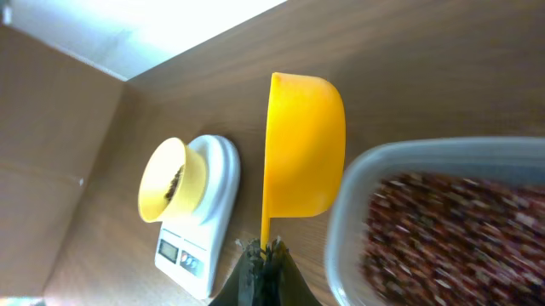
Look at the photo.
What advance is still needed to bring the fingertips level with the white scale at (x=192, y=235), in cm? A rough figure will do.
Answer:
24
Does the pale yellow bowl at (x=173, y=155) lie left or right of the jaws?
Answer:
left
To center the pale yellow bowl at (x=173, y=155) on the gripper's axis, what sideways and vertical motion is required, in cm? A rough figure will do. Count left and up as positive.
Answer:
[15, -11]
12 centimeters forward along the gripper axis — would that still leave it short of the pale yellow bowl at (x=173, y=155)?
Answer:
yes
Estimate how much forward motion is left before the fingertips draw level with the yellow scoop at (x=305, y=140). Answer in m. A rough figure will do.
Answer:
0.02
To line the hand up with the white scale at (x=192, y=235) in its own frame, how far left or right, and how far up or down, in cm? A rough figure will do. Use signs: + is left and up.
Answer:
[11, -20]
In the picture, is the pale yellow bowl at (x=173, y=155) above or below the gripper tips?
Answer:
above
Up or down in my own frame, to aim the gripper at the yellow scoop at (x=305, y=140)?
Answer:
up
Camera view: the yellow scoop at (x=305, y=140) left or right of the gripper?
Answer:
right
